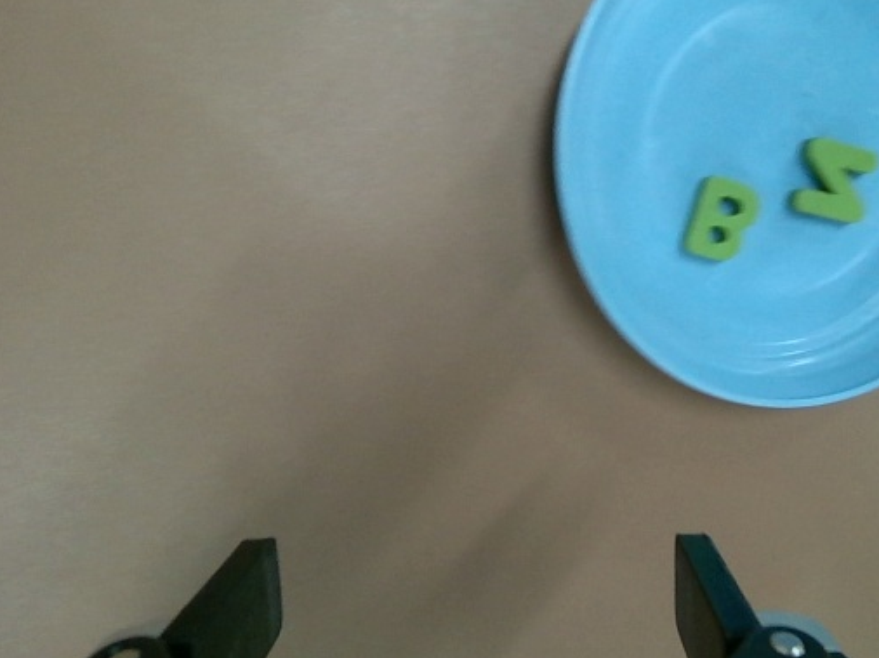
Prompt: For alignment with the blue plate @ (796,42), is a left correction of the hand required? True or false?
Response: False.

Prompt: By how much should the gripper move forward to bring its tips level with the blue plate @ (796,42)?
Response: Approximately 4.5 inches.

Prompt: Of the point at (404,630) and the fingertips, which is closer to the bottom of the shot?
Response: The point at (404,630).

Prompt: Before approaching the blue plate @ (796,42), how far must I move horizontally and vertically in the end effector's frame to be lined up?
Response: Right by 4.7 inches, then up by 5.9 inches.

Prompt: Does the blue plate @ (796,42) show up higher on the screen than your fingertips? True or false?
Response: True.

